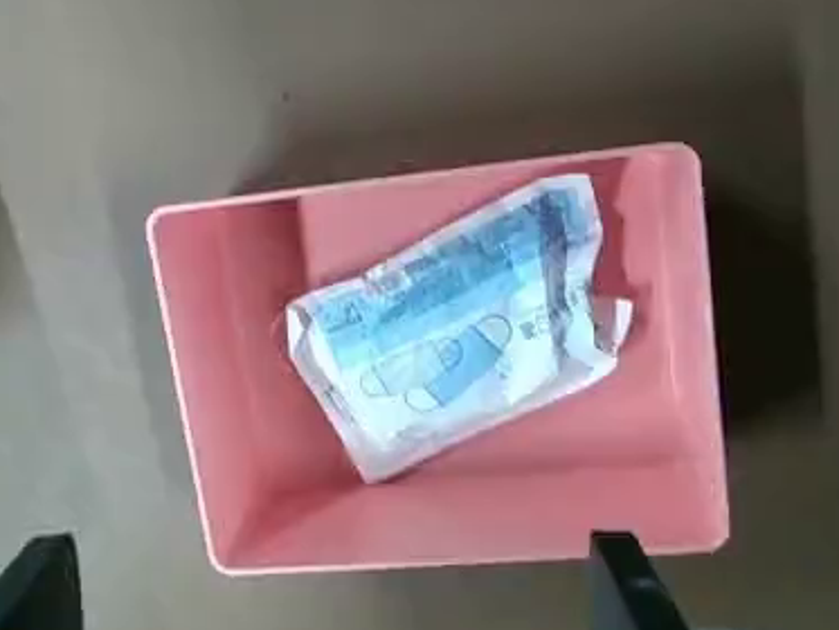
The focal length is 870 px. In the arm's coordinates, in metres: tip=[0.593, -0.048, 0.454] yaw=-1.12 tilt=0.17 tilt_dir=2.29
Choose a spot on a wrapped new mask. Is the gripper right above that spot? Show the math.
Wrapped new mask: at (457, 327)
Where the gripper would land: (488, 213)
Offset right in the image ≈ -0.019 m
Offset up in the image ≈ -0.075 m
Image right, in the arm's axes = (cos(yaw), sin(yaw)) = (cos(-1.12), sin(-1.12)) = (0.436, -0.900)
Image up, in the arm's axes = (-sin(yaw), cos(yaw)) = (0.900, 0.436)
Move = offset right · image right + offset up · image up = -0.019 · (0.436, -0.900) + (-0.075) · (0.900, 0.436) = (-0.076, -0.016) m
Goal = tip + move = (0.593, -0.048) + (-0.076, -0.016) = (0.517, -0.064) m
Distance to move = √((-0.076)² + (-0.016)²) = 0.078 m
Lined up (within 0.02 m)? 0.078 ≥ 0.02, so no
